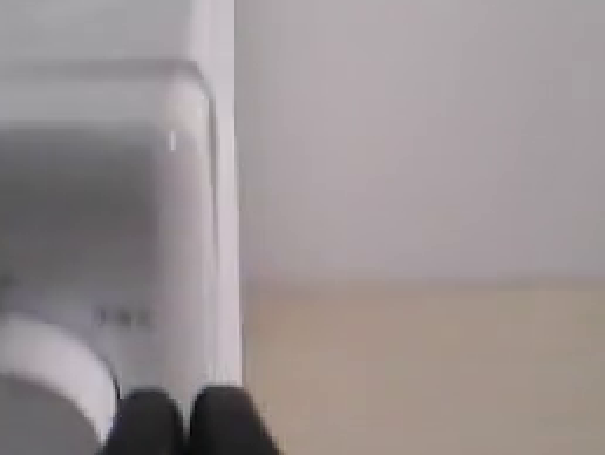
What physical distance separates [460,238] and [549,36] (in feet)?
0.386

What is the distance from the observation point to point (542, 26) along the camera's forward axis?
55.1cm

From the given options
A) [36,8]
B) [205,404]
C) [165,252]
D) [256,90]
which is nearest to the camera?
[205,404]

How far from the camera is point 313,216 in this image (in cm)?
60.2

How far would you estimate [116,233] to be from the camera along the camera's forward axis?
0.231m

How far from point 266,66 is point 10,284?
1.086ft

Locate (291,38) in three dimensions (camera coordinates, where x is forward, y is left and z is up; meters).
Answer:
(0.545, 0.005, 0.089)

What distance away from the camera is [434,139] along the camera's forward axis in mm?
582

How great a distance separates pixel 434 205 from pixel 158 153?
38.6 cm

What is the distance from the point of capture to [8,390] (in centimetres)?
23.5

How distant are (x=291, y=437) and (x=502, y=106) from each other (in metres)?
0.189

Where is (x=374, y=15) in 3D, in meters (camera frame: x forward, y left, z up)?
(0.541, -0.033, 0.099)

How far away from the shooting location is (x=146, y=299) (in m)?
0.238

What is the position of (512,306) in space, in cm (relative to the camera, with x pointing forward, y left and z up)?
(63.8, -11.2, -4.2)

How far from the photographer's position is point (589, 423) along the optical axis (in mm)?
548

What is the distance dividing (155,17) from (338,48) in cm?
26.8

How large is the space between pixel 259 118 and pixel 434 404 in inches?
6.32

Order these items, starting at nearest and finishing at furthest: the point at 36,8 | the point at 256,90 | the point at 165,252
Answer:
the point at 165,252 < the point at 36,8 < the point at 256,90

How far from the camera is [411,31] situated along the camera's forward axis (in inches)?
21.53

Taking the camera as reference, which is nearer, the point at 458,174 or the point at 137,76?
the point at 137,76

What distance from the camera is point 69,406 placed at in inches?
9.29

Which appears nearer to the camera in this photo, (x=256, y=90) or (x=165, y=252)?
(x=165, y=252)

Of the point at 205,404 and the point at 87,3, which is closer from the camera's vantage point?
the point at 205,404
